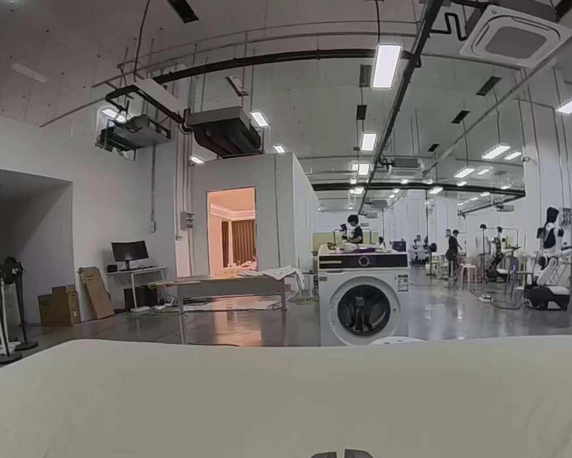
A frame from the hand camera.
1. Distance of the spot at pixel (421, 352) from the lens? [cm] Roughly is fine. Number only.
81
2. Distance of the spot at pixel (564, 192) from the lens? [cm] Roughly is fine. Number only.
542
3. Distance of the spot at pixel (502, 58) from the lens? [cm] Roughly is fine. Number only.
321
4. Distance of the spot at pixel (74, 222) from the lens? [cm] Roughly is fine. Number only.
504
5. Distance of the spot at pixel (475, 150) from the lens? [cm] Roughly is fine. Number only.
801
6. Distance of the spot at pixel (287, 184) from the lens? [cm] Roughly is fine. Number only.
732
